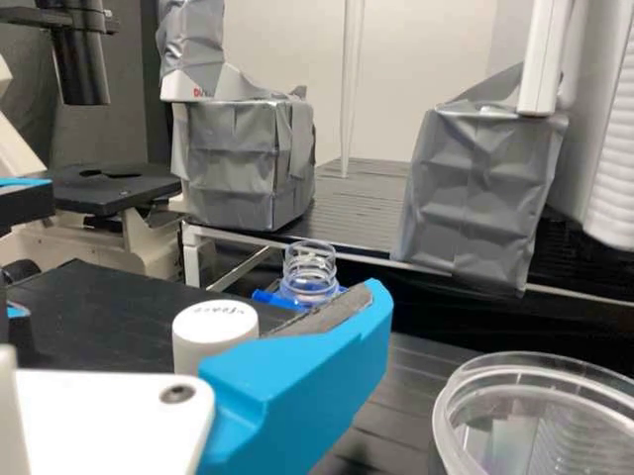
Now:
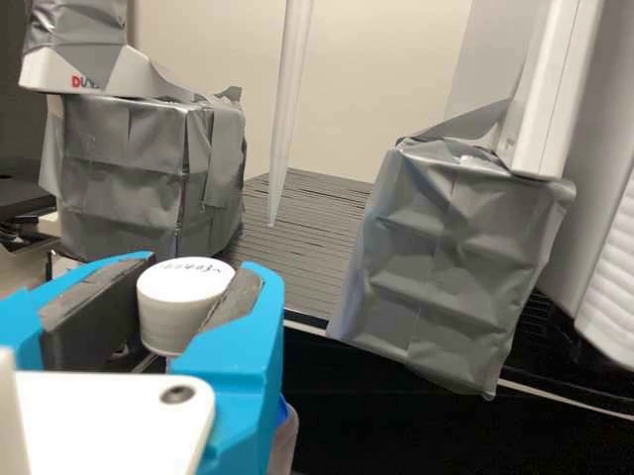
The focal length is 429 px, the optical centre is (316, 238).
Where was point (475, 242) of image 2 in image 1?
[497, 171]
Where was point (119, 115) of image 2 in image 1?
[227, 113]
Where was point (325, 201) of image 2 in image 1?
[381, 179]
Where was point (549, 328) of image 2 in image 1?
[569, 240]
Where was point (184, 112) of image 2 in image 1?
[274, 105]
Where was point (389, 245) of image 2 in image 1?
[433, 182]
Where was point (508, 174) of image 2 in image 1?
[516, 116]
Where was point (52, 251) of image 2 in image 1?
[182, 221]
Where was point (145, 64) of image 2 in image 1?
[238, 76]
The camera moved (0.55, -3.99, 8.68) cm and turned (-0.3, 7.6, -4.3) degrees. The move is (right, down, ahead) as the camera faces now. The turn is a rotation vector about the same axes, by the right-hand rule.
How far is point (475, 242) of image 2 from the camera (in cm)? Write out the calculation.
Match in image 1: (497, 171)
Lens distortion: small
Corrected for the turn = (497, 171) rotated by (0.3, -7.6, 4.3) degrees = (438, 183)
Disparity in y = 183 − 242 = -59 px
Pixels from centre = 183 − 238 = -55 px
Depth = (focal length × move down − pixels from centre × move ahead) / disparity = (429 × (-3.99) − (-55) × 8.68) / (-59) = (-1711.71 − (-477.4)) / (-59) = -1234.31 / (-59) = 20.9 cm
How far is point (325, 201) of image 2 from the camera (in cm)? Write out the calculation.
Match in image 1: (381, 179)
Lens distortion: small
Corrected for the turn = (381, 179) rotated by (0.3, -7.6, 4.3) degrees = (328, 180)
Disparity in y = 180 − 201 = -21 px
Pixels from centre = 180 − 238 = -58 px
Depth = (focal length × move down − pixels from centre × move ahead) / disparity = (429 × (-3.99) − (-58) × 8.68) / (-21) = (-1711.71 − (-503.44)) / (-21) = -1208.27 / (-21) = 57.5 cm
